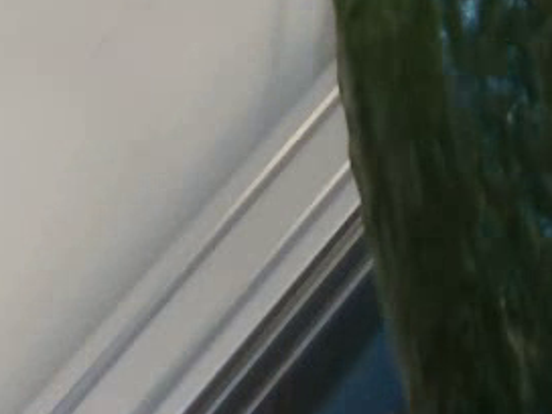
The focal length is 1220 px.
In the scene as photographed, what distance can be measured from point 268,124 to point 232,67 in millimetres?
46

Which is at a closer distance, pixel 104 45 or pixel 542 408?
pixel 542 408

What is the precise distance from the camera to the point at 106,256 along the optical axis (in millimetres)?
511

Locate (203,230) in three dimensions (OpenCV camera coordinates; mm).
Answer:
(-31, 10, 528)

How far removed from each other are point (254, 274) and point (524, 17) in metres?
0.378

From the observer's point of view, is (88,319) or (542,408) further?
(88,319)

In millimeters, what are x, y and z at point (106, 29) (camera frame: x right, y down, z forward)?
(-60, -63, 444)

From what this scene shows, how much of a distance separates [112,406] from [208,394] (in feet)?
0.128

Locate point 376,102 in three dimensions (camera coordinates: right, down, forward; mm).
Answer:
(12, -12, 143)

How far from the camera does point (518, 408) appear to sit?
140mm

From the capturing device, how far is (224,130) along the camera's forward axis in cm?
53.6

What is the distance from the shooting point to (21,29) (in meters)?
0.412

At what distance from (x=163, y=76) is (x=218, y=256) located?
0.082 m

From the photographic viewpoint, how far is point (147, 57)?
47.0 centimetres

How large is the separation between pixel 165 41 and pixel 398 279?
34.1 cm

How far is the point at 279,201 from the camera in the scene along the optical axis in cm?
52.9

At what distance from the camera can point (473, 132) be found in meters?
0.137

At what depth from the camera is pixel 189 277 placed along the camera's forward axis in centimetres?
51.6

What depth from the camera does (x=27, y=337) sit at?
495 mm

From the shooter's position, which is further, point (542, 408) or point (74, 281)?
point (74, 281)

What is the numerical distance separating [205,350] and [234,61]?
0.122 meters
